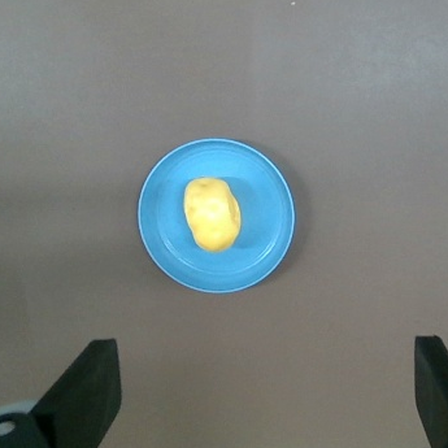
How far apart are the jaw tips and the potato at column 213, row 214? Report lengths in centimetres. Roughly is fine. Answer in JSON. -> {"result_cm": 44}
